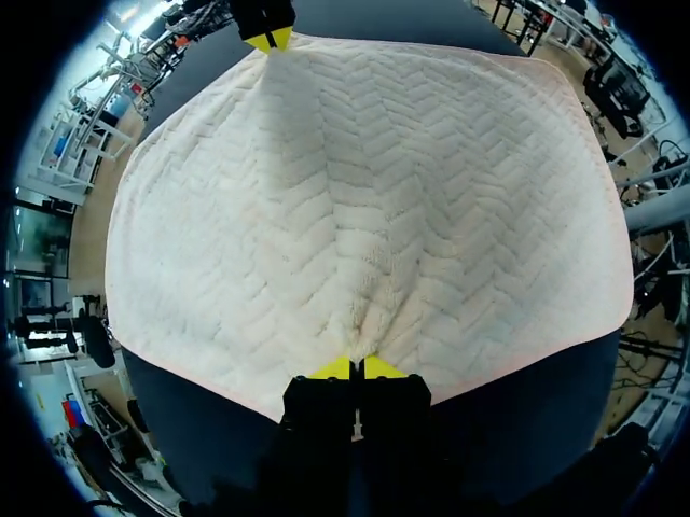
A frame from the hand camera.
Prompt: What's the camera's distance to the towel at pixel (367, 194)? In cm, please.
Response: About 15.9 centimetres.

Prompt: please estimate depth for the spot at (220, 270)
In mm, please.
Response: About 168 millimetres.

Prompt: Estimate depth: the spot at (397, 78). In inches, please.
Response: About 6.6 inches.

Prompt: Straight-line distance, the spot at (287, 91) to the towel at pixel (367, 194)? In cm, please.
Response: About 14.9 centimetres.

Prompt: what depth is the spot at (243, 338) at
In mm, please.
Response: About 160 millimetres.

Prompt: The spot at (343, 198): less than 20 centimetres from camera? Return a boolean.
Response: True

